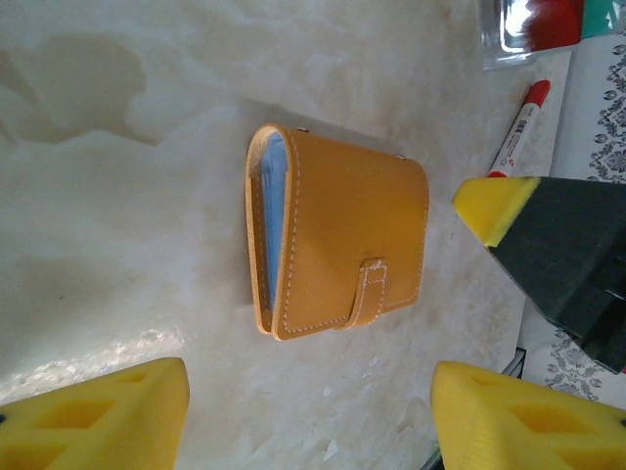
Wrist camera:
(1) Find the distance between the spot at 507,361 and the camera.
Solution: 54.5 cm or so.
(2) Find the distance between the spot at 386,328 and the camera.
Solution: 24.6 cm or so.
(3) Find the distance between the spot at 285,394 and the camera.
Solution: 18.1 cm or so.
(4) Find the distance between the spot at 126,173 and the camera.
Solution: 10.9 cm or so.
